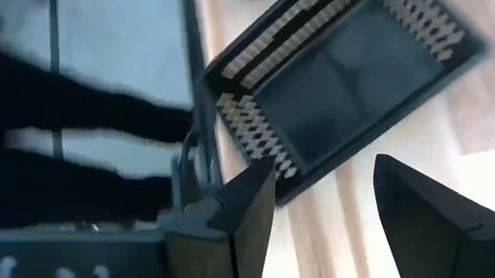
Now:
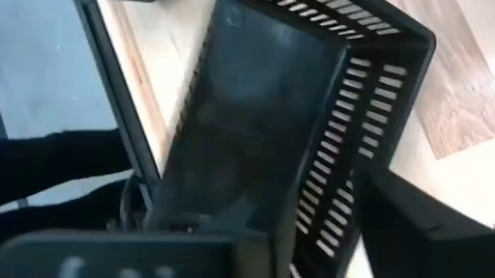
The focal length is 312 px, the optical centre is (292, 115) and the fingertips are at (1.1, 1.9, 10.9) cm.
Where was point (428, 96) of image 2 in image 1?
[463, 99]
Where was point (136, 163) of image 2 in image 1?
[199, 125]
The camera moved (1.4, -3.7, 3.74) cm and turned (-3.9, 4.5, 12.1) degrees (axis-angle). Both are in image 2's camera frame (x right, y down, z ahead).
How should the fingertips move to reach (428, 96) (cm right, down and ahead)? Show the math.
Match in image 1: (463, 99)
Lens distortion: small
Without the rotation = (463, 99) rotated by (3.9, -4.5, -12.1) degrees = (425, 47)
Disparity in y = 47 − 96 = -49 px
Pixels from centre = 47 − 115 = -68 px
Depth = (focal length × move down − pixels from centre × move ahead) / disparity = (312 × (-3.7) − (-68) × 3.74) / (-49) = (-1154.4 − (-254.32)) / (-49) = -900.08 / (-49) = 18.4 cm
Right of the camera = (x − centre x) × depth / focal length = (428 − 292) × 18.4 / 312 = 8.0 cm
Down from the camera = (y − centre y) × depth / focal length = (96 − 115) × 18.4 / 312 = -1.1 cm
From the fingertips = (right, down, depth) − fingertips = (8.0, -1.1, 18.4) − (1.1, 1.9, 10.9) = (6.9, -3.0, 7.5) cm
Between the fingers? no
